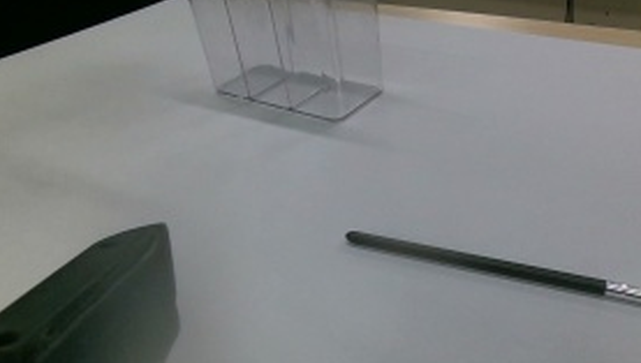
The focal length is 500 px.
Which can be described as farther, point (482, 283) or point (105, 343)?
point (482, 283)

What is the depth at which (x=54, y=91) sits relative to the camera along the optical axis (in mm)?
462

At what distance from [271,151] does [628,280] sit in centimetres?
21.2

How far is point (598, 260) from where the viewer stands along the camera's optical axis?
0.204 metres

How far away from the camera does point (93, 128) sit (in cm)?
38.6

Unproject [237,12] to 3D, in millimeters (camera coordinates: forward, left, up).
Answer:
(344, 54, 111)

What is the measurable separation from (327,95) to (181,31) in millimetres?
294

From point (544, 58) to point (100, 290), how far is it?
0.389 metres

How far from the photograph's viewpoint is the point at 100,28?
612mm

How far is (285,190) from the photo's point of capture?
0.934 feet

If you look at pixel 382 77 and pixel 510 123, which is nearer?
pixel 510 123

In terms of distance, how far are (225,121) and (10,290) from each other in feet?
0.557

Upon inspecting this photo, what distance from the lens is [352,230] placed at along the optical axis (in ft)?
0.809

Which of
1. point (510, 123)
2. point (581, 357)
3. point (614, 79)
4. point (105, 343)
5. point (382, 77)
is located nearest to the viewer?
point (105, 343)

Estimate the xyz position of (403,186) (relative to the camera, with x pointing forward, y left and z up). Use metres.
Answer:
(0.270, -0.046, -0.003)

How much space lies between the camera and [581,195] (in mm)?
241

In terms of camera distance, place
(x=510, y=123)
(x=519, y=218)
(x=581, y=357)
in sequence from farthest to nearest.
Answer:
(x=510, y=123)
(x=519, y=218)
(x=581, y=357)

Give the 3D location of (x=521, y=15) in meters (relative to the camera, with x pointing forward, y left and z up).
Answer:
(1.454, -0.596, 0.493)

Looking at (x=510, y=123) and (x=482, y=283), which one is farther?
(x=510, y=123)

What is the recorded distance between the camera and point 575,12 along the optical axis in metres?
1.371

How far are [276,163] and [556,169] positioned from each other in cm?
16.1

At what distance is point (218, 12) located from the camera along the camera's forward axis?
35.7 centimetres

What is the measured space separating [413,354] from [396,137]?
162 mm
